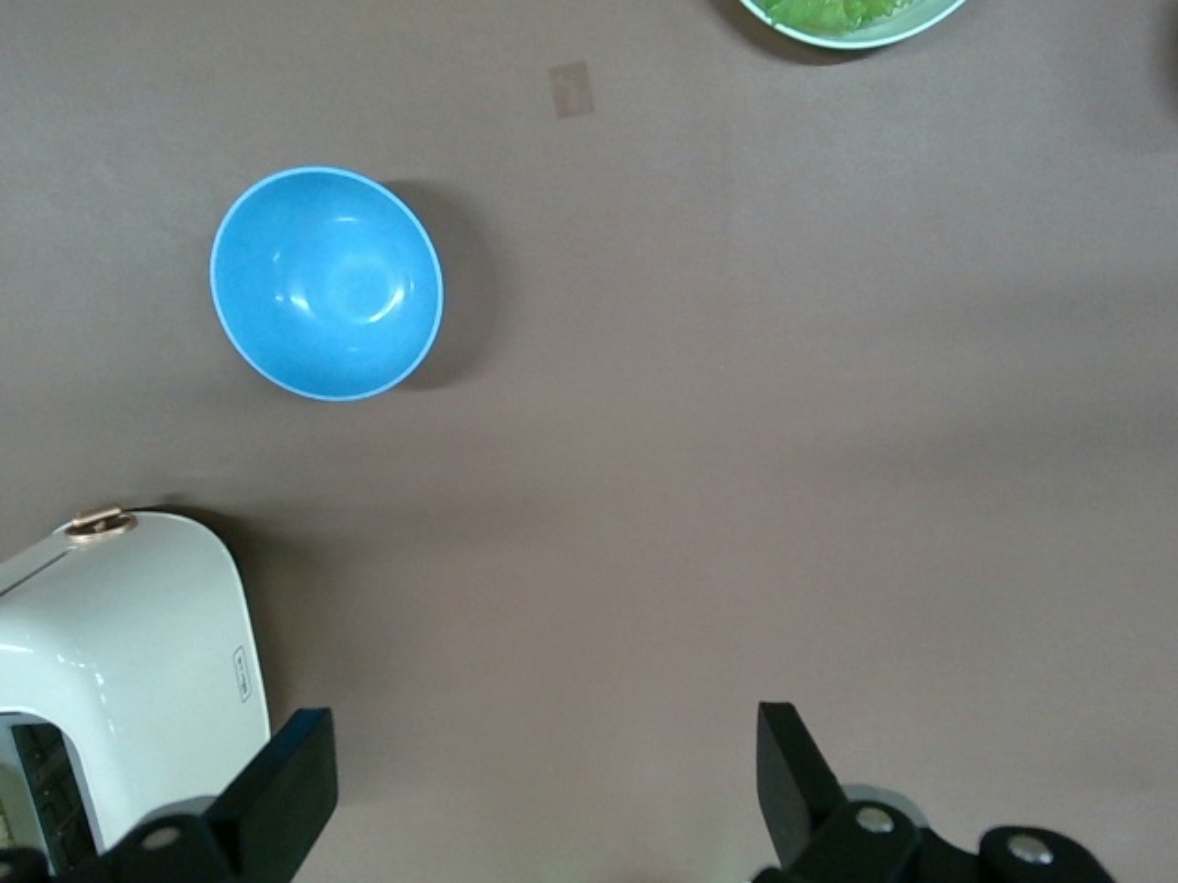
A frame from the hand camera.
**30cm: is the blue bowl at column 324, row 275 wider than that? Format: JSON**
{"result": false}

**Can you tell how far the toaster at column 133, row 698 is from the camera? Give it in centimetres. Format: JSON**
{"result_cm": 39.7}

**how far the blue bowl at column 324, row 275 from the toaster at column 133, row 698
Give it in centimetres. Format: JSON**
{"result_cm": 27.2}

